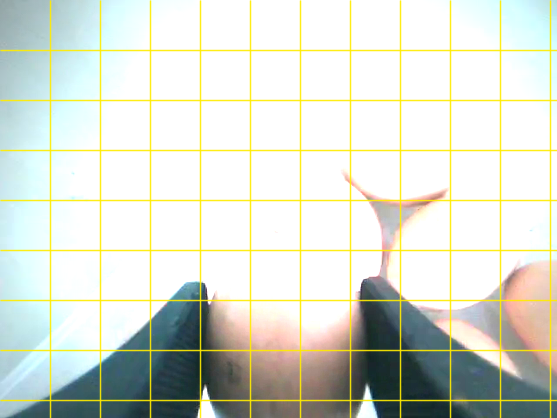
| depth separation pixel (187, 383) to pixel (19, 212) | 18 centimetres. |
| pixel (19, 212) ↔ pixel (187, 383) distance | 23 centimetres. |
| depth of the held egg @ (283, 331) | 9 centimetres. |
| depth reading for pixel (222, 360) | 9 centimetres. |
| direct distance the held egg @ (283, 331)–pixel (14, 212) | 25 centimetres. |
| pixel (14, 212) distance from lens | 28 centimetres. |
